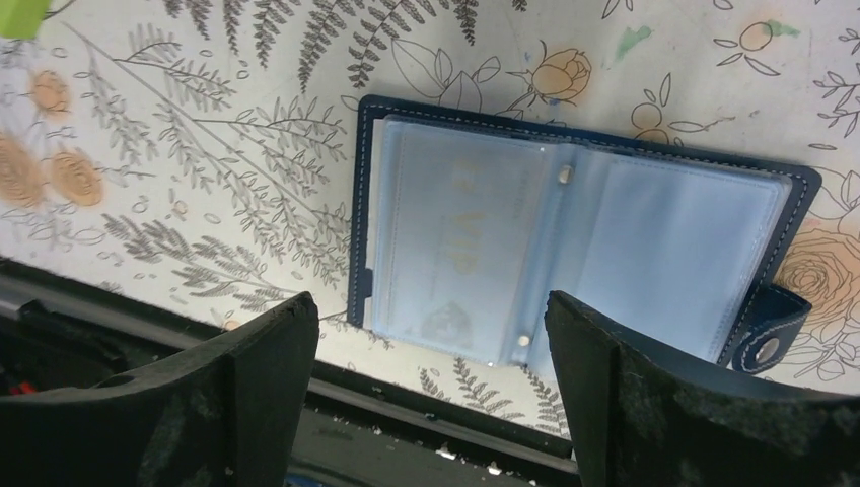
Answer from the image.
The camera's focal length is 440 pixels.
what sideways move puts the gripper in line with the card holder at (511, 208) (inches)? Number only. Use signs: + is right.

1.1

Along the gripper's pointing direction, how far is the fingertip plane from the card holder at (511, 208) (inches)? Number only.

1.2

